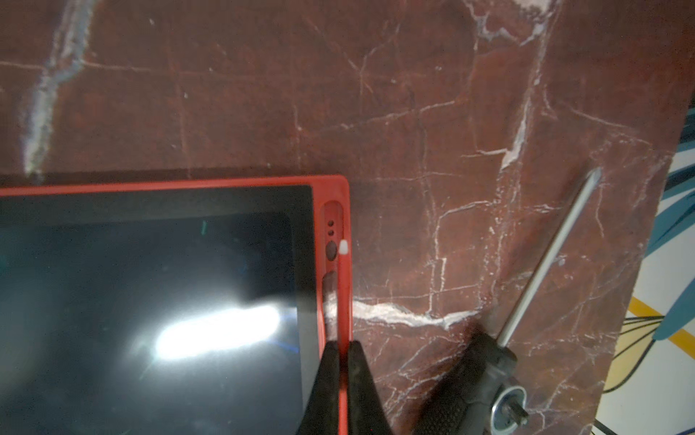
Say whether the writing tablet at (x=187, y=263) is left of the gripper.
yes
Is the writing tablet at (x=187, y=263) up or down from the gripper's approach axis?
up
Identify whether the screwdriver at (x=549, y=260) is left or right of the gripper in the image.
right
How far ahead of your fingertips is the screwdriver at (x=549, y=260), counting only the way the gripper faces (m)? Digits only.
0.043
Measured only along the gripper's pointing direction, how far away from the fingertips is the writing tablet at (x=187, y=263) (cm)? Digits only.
1.4
